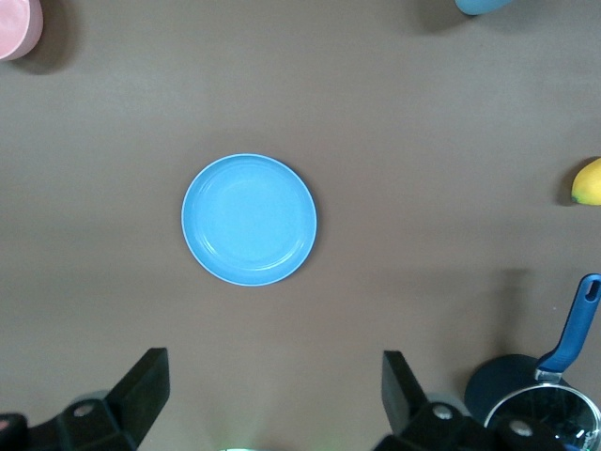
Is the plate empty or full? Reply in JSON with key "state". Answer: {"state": "empty"}
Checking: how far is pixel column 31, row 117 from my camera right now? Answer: 53.2 cm
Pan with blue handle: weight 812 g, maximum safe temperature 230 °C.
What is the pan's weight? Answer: The pan weighs 812 g.
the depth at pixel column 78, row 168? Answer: 54.8 cm
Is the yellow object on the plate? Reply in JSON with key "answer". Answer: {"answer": "no"}
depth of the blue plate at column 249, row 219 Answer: 55.1 cm
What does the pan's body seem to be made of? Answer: The pan's body seems to be made of metal.
